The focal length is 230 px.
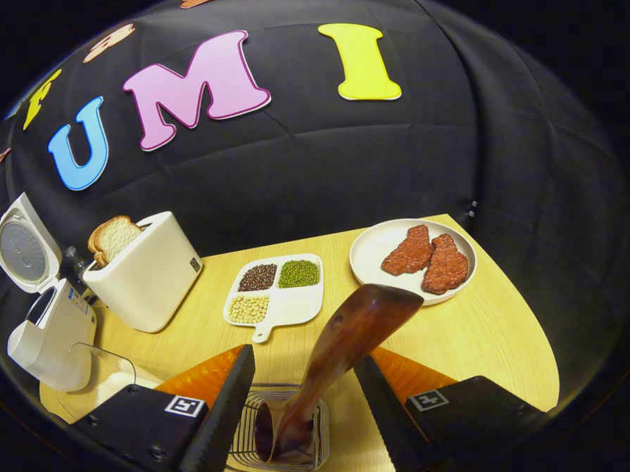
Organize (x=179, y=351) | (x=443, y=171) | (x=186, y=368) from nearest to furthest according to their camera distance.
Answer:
(x=186, y=368) → (x=179, y=351) → (x=443, y=171)

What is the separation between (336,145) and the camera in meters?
0.50

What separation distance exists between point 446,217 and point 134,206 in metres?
0.80

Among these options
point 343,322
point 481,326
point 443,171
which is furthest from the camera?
point 443,171

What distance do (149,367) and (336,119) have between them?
0.67m

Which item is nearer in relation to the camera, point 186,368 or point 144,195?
point 186,368

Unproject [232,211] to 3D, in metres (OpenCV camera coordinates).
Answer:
(-0.210, -0.074, 0.555)

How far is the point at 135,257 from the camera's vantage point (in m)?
0.28

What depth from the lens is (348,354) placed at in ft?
0.27

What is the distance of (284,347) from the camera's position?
0.25 meters

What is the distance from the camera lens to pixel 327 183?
0.55m

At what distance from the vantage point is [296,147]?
0.49m

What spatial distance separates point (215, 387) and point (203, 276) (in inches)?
16.33

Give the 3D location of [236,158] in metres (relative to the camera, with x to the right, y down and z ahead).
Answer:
(-0.179, -0.208, 0.482)

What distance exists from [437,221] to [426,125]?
0.30 meters

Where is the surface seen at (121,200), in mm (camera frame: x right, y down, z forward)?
(-553, -127, 471)

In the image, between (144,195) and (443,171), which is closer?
(144,195)

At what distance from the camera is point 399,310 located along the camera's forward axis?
76 millimetres

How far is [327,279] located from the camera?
1.165 feet

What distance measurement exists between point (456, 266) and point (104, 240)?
55.2 centimetres

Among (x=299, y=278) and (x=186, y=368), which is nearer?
(x=186, y=368)

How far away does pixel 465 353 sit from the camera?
7.25 inches

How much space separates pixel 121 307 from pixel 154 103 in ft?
1.72
